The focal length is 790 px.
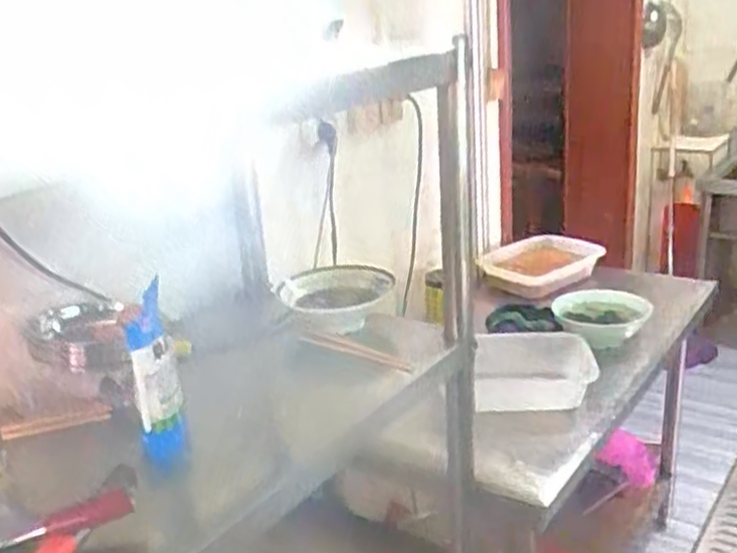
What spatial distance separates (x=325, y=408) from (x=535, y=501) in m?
0.388

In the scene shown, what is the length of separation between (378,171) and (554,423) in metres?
0.779

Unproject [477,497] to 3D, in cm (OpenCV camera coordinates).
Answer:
(19.4, 39.4, 141.5)

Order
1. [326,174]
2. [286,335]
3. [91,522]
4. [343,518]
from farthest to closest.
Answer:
[343,518]
[286,335]
[326,174]
[91,522]

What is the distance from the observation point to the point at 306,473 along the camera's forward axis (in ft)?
4.594

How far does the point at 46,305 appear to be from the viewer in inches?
42.75

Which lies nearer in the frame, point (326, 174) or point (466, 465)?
point (326, 174)

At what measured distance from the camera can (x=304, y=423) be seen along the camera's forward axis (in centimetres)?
137.5

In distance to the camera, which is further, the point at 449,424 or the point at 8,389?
the point at 449,424

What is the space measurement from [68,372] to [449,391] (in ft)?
2.141

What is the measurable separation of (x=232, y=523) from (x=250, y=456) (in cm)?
14.0

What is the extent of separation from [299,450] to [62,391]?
47.8 centimetres

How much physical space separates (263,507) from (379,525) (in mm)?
219

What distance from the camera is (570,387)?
147.8 cm

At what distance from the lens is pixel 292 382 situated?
1.373 m

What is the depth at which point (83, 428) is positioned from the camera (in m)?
1.043

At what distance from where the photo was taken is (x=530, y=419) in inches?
59.86

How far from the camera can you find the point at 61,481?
1.051 m

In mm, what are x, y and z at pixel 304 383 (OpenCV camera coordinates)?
(-110, 184, 1355)

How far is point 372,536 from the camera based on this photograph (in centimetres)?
147.5

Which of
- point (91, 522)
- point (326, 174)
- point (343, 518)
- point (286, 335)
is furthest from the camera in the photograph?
point (343, 518)

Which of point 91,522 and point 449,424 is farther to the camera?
point 449,424

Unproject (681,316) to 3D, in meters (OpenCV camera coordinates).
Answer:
(0.716, 0.091, 1.819)
